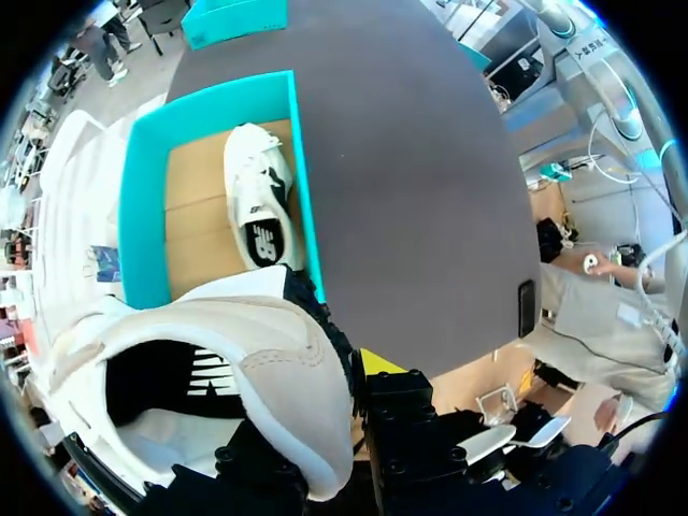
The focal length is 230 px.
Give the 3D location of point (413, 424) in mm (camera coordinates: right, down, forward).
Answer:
(24, 54, 60)

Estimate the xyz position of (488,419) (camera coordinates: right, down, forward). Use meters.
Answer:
(1.339, 1.428, 1.377)

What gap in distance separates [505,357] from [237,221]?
2026 millimetres

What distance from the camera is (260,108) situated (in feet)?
1.07

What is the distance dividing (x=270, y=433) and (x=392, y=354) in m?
0.41

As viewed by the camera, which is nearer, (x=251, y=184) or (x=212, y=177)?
(x=251, y=184)

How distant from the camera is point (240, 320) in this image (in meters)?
0.07

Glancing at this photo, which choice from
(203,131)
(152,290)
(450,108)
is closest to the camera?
(152,290)

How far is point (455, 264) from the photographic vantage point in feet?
1.45

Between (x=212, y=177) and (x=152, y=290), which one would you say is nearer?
(x=152, y=290)

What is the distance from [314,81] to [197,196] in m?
0.36

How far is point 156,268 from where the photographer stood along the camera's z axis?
0.31 m

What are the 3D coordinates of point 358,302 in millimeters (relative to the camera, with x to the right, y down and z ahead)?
(30, 71, 409)

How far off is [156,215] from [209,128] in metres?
0.20

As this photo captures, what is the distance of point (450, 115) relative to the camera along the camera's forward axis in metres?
0.45

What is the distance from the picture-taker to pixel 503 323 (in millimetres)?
468

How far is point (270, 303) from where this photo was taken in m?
0.09

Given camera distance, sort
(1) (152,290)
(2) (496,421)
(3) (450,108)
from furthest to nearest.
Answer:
(2) (496,421) > (3) (450,108) > (1) (152,290)

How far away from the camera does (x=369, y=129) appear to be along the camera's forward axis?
0.41m

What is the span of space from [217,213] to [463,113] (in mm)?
650

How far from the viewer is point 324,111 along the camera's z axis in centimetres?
39.9

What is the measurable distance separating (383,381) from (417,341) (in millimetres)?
383

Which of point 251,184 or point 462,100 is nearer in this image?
point 251,184
